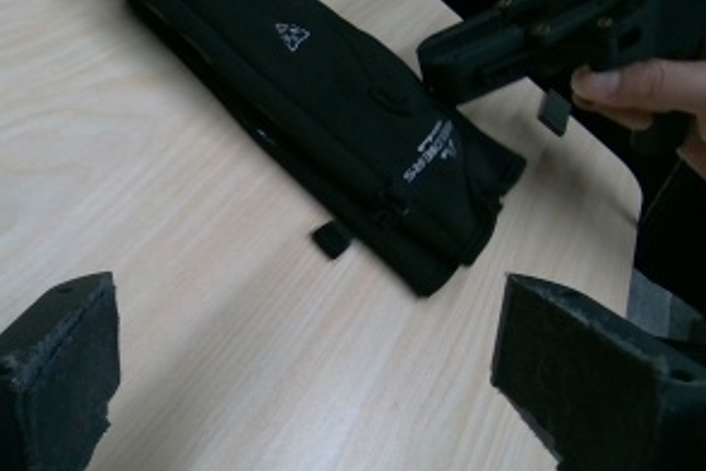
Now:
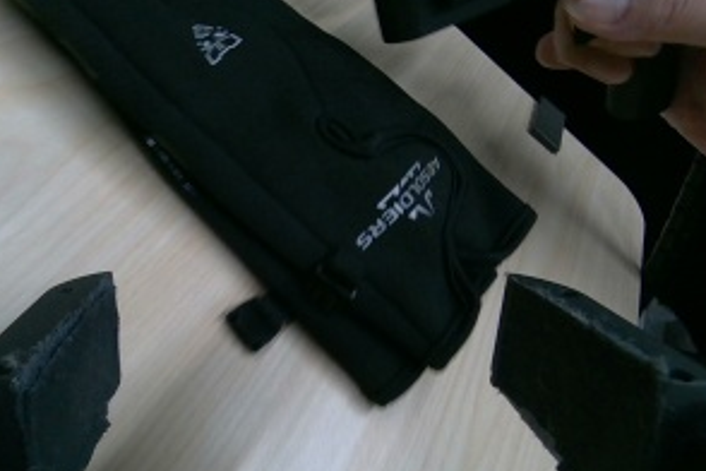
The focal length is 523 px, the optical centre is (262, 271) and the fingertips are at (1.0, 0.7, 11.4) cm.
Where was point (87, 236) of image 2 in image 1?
[203, 180]
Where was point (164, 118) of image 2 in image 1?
[260, 90]
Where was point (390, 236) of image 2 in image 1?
[428, 171]
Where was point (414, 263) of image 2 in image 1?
[446, 189]
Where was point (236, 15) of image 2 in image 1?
[304, 17]
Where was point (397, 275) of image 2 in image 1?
[435, 198]
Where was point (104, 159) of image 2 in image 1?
[210, 127]
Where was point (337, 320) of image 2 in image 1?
[391, 234]
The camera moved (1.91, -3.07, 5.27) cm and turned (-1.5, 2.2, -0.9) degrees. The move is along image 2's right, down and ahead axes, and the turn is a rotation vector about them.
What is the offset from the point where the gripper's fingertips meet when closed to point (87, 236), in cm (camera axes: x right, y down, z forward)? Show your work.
In image 1: (203, 180)
Lens distortion: small
With the camera's turn undone = (203, 180) rotated by (1.5, -2.2, 0.9) degrees = (184, 164)
Parallax in x = 184 − 87 = 97 px
Pixels from centre = 184 − 262 = -78 px
Depth = (focal length × move right − pixels from centre × move ahead) ÷ parallax = (523 × 1.91 − (-78) × 5.27) ÷ 97 = (998.93 − (-411.06)) ÷ 97 = 1409.99 ÷ 97 = 14.5 cm
Right of the camera = (x − centre x) × depth ÷ focal length = (87 − 262) × 14.5 ÷ 523 = -4.9 cm
Down from the camera = (y − centre y) × depth ÷ focal length = (236 − 271) × 14.5 ÷ 523 = -1.0 cm
Offset = (right, down, depth) − fingertips = (-4.9, -1.0, 14.5) − (1.0, 0.7, 11.4) = (-5.9, -1.7, 3.1) cm
Is that point where the fingertips would close? no
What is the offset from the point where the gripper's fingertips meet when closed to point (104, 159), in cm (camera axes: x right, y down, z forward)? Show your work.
In image 1: (210, 127)
Lens distortion: small
With the camera's turn undone = (210, 127) rotated by (1.5, -2.2, 0.9) degrees = (192, 111)
Parallax in x = 192 − 104 = 88 px
Pixels from centre = 192 − 262 = -70 px
Depth = (focal length × move right − pixels from centre × move ahead) ÷ parallax = (523 × 1.91 − (-70) × 5.27) ÷ 88 = (998.93 − (-368.9)) ÷ 88 = 1367.83 ÷ 88 = 15.5 cm
Right of the camera = (x − centre x) × depth ÷ focal length = (104 − 262) × 15.5 ÷ 523 = -4.7 cm
Down from the camera = (y − centre y) × depth ÷ focal length = (159 − 271) × 15.5 ÷ 523 = -3.3 cm
Offset = (right, down, depth) − fingertips = (-4.7, -3.3, 15.5) − (1.0, 0.7, 11.4) = (-5.7, -4.0, 4.1) cm
Is that point where the fingertips would close? no
